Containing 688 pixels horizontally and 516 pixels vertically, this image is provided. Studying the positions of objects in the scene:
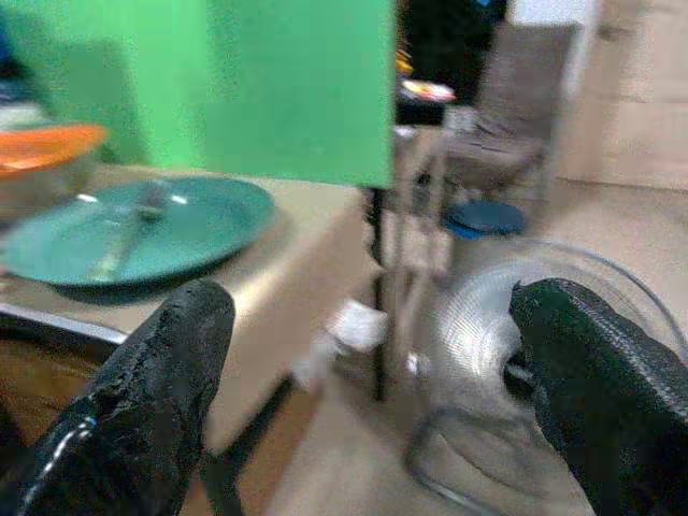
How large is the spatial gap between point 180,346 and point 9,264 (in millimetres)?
360

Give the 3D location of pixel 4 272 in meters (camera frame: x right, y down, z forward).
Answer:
(-0.292, 0.015, 0.371)

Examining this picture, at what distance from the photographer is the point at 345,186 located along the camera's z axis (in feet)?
1.811

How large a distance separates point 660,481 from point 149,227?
17.12 inches

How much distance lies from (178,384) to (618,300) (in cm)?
76.5

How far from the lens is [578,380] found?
0.246 ft

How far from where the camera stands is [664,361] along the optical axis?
6.6cm

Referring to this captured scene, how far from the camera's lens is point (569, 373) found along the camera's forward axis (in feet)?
0.255

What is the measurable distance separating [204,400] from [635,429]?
6.9cm

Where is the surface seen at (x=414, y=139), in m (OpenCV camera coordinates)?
(0.137, -0.230, 0.872)

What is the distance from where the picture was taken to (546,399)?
0.084 metres

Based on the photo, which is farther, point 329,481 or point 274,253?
point 329,481

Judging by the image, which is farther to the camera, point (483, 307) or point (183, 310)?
point (483, 307)

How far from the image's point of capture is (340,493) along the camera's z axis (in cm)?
82.8

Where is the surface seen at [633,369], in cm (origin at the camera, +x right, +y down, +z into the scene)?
(4.3, 1.7, 6.5)

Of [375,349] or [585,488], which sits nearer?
[585,488]

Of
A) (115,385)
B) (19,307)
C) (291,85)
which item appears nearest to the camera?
(115,385)

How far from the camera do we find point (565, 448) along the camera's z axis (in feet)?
0.260

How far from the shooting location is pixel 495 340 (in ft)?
2.380

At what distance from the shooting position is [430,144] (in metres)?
0.967

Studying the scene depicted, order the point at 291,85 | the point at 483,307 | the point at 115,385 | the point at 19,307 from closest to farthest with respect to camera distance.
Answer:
the point at 115,385 → the point at 19,307 → the point at 291,85 → the point at 483,307

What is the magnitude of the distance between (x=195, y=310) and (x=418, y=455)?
2.997 feet
